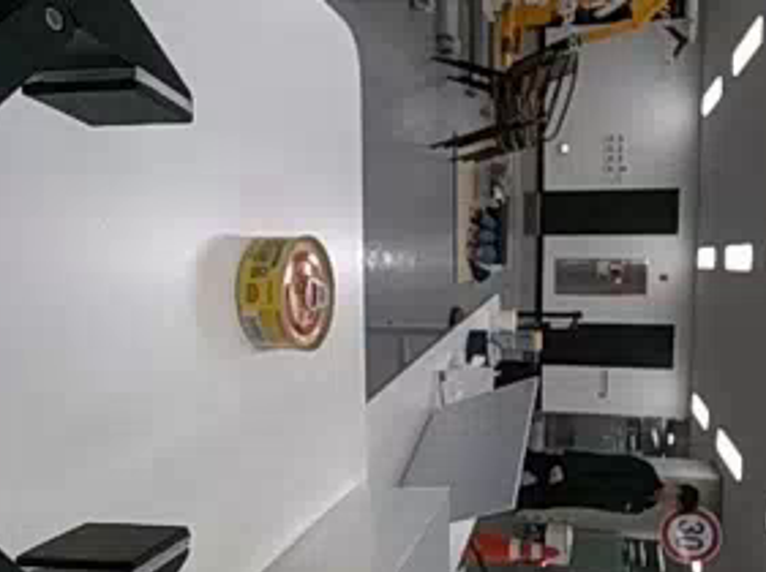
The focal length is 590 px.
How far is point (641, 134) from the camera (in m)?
10.163
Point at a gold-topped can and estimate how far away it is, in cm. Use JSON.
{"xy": [287, 281], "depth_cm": 36.7}
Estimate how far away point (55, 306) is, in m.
0.255
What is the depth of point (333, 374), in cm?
51.4
